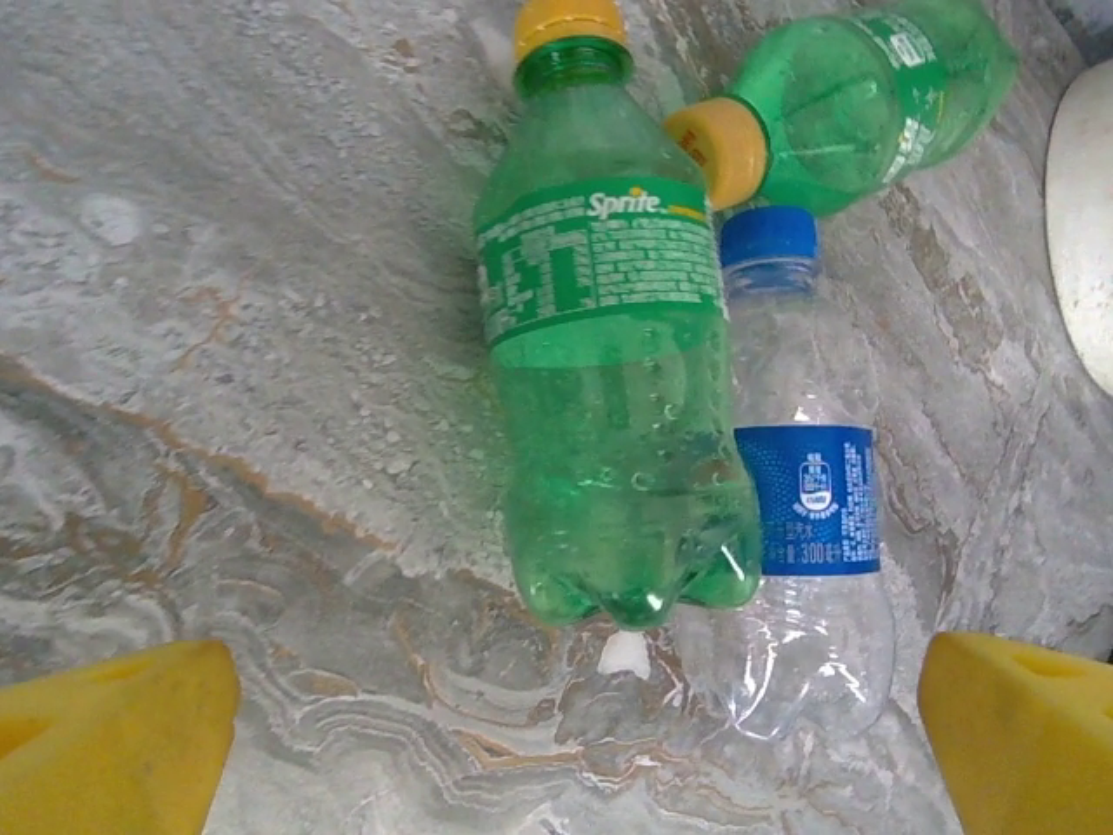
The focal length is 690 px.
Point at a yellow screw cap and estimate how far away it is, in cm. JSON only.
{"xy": [720, 134], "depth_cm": 18.4}
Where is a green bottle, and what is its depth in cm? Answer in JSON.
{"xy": [632, 503], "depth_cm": 14.9}
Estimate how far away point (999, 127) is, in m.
0.37
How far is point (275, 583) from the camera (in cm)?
15.8
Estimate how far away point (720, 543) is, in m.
0.15
